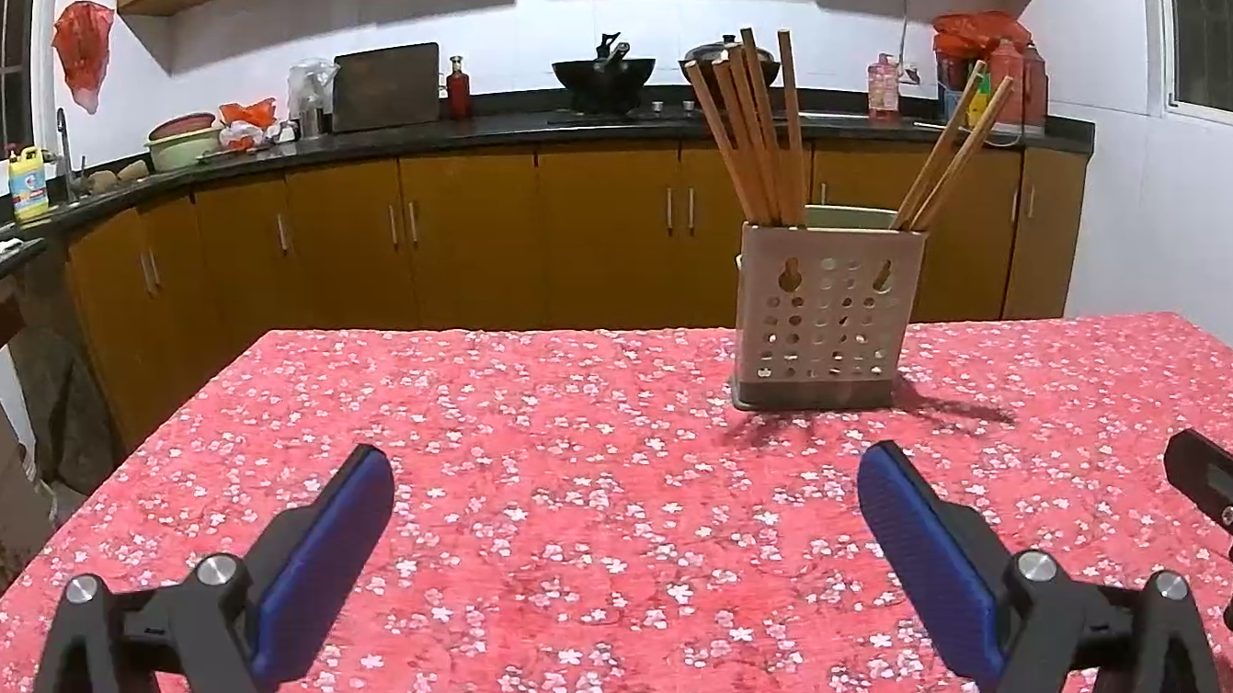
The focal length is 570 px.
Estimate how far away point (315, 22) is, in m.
1.74
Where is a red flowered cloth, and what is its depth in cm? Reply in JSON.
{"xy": [627, 641], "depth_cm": 22.3}
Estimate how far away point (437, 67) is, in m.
1.81
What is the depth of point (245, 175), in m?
1.38
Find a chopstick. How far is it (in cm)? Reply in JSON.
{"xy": [939, 152], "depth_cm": 32.5}
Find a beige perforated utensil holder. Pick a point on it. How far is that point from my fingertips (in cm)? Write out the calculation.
Where the fingertips would meet: at (627, 441), depth ≈ 13.1 cm
Beige perforated utensil holder: at (826, 293), depth ≈ 37.4 cm
Forward = object depth - fingertip depth = 37.4 - 13.1 = 24.3 cm
Right of the fingertips ≈ 13.7 cm
Down from the fingertips ≈ -3.5 cm
Straight-line distance = √(forward² + right² + down²) = √(24.3² + 13.7² + (-3.5)²) = 28.1 cm
